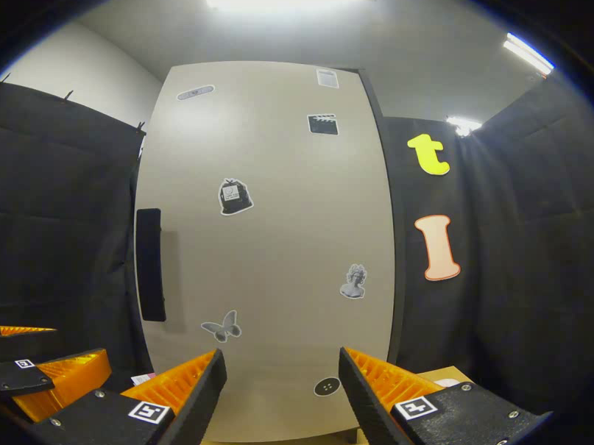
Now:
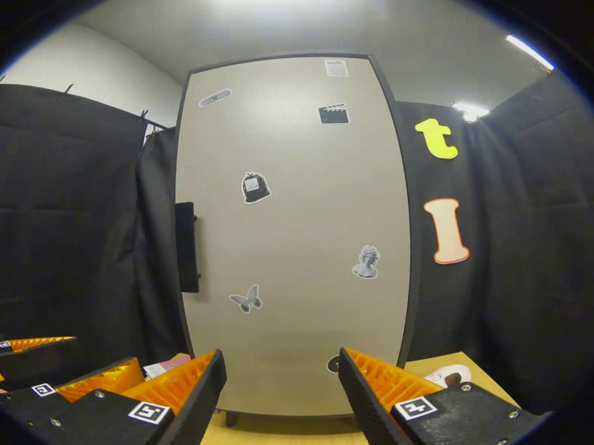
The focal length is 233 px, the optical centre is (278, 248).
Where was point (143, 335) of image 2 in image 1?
[131, 347]
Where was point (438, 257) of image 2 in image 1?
[428, 274]
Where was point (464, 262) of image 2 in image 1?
[455, 278]
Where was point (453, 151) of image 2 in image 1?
[444, 167]
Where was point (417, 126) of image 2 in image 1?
[409, 143]
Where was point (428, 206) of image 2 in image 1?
[418, 223]
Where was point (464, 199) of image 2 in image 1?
[455, 215]
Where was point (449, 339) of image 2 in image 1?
[438, 355]
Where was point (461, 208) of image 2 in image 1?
[453, 224]
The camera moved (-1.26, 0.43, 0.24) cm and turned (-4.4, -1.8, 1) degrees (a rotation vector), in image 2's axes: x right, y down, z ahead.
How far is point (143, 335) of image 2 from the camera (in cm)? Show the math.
Same point in image 1: (131, 347)
Lens distortion: too large to triangulate
Depth by eye ≈ 85.5 cm
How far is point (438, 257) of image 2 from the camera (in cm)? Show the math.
Same point in image 1: (428, 274)
Lens distortion: too large to triangulate
Depth by eye ≈ 75.2 cm
